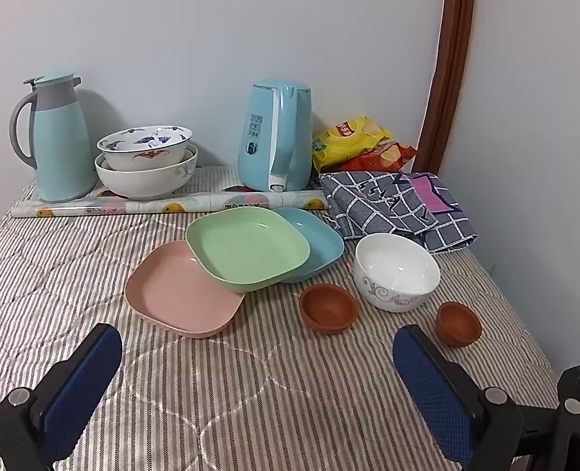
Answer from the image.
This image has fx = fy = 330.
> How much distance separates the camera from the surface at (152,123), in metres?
0.61
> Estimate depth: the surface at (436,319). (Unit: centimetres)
38
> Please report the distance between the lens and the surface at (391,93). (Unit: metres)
0.71
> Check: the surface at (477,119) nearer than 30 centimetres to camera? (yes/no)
No
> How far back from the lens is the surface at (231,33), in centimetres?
55
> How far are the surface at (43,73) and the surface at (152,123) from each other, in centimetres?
28
